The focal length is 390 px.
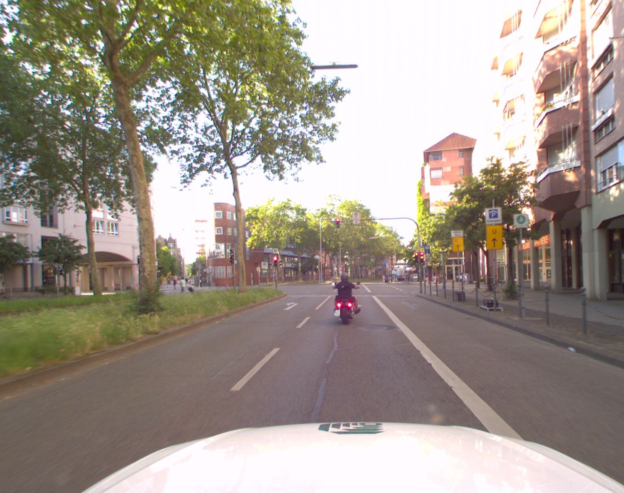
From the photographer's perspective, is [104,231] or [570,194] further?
[104,231]

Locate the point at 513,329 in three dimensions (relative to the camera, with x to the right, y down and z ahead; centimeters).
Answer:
(547, 221, 995)

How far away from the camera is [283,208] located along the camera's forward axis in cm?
7112

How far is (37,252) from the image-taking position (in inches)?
1598

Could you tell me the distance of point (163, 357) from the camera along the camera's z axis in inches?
301

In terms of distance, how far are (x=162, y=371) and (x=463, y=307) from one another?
12574 mm

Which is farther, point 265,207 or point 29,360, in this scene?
point 265,207

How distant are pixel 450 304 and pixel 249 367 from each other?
1290cm

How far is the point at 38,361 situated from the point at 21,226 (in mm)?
43928

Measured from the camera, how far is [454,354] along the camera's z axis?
7.02 meters

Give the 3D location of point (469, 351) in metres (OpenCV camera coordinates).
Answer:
(3.06, 2.01, 7.15)

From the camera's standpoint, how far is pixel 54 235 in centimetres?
4602

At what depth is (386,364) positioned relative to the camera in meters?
6.38

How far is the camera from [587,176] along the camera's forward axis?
1654 cm

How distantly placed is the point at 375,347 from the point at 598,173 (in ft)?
47.7

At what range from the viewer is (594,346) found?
6.71 meters

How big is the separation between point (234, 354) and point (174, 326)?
4138 millimetres

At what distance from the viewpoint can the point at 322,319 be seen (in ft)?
42.9

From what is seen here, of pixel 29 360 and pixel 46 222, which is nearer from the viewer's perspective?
pixel 29 360

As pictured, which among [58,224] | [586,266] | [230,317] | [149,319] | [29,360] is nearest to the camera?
[29,360]

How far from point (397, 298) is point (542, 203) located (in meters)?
9.47

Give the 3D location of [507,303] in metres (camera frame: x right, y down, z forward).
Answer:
(8.35, 2.41, 15.74)

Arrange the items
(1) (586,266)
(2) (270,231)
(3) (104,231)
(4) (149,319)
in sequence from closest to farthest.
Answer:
(4) (149,319) → (1) (586,266) → (3) (104,231) → (2) (270,231)
